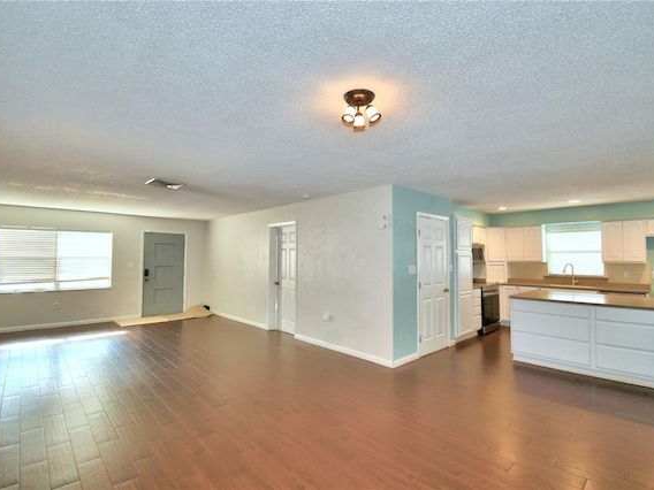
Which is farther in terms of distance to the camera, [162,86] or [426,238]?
[426,238]

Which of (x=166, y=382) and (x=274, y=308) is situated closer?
(x=166, y=382)

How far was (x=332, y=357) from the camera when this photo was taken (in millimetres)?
4719

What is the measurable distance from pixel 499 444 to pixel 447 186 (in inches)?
123

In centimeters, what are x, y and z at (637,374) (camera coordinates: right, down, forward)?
(353, 147, 352)

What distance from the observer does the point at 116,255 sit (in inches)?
296

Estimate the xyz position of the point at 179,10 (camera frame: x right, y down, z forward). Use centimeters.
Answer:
(-59, -93, 130)

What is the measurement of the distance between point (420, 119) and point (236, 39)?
1343mm

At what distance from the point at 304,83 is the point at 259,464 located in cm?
255

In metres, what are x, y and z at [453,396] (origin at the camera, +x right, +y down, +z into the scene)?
(1.34, 1.60, 3.36)

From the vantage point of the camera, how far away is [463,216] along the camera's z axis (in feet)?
19.8

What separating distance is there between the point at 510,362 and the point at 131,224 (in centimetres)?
813

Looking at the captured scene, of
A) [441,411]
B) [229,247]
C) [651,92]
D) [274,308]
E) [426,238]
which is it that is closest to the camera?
[651,92]

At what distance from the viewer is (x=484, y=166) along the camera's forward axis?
134 inches

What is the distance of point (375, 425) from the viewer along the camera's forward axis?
2.80 meters

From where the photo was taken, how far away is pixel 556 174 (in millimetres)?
3673

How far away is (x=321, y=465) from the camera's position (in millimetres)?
2278

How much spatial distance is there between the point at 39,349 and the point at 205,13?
6.18m

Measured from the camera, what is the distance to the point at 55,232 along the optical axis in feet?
22.6

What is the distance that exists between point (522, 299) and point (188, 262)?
7567 millimetres

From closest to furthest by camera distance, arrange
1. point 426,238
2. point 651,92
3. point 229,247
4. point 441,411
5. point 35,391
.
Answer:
point 651,92 → point 441,411 → point 35,391 → point 426,238 → point 229,247

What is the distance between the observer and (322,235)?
5.38 m

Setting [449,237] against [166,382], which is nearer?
[166,382]
